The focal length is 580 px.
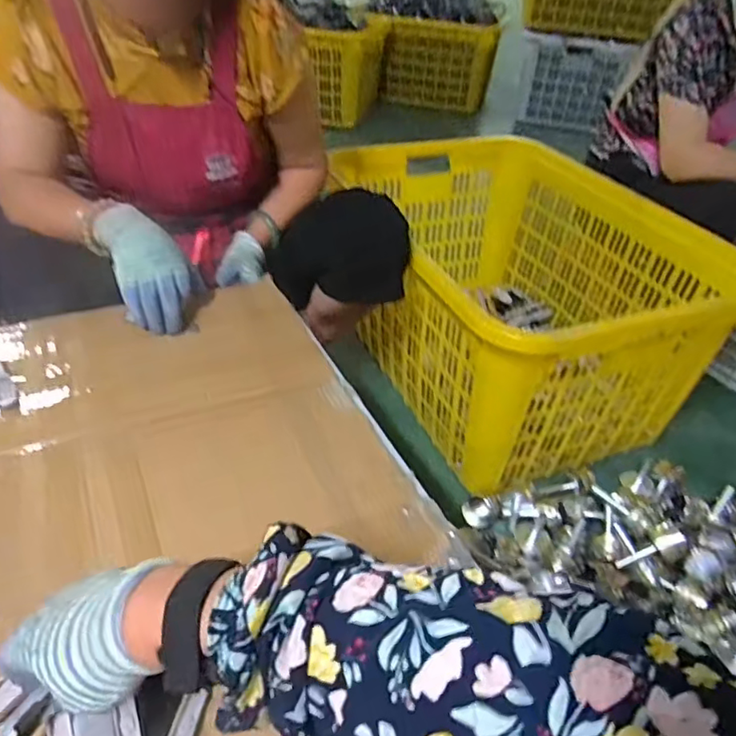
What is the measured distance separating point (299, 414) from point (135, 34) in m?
0.60

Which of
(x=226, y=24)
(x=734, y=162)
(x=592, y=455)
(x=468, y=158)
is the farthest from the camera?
(x=468, y=158)

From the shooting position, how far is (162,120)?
0.89 metres

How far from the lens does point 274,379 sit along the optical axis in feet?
2.22

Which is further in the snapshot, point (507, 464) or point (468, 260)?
point (468, 260)

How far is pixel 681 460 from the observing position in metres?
1.33

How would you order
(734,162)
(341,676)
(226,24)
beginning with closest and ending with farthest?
(341,676) → (226,24) → (734,162)

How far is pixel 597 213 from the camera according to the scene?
55.26 inches

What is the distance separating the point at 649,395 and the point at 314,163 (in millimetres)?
766

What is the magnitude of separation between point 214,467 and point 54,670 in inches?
10.21

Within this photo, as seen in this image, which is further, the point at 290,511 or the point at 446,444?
the point at 446,444

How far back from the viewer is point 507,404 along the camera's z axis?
3.062 feet

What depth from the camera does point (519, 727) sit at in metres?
0.20

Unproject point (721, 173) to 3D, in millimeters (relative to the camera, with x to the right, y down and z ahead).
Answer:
(842, -458, 1422)

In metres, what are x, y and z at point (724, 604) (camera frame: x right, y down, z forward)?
(0.520, 0.346, 0.817)

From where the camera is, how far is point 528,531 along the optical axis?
1.01 meters

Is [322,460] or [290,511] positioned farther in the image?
[322,460]

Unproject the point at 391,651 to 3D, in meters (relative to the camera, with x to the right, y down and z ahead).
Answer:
(0.010, 0.118, 0.231)

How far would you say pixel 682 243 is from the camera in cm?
119.6

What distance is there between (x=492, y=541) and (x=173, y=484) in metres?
0.58

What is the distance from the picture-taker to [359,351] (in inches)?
57.14

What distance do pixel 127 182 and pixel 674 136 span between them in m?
1.18

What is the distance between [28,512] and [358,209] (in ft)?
2.27
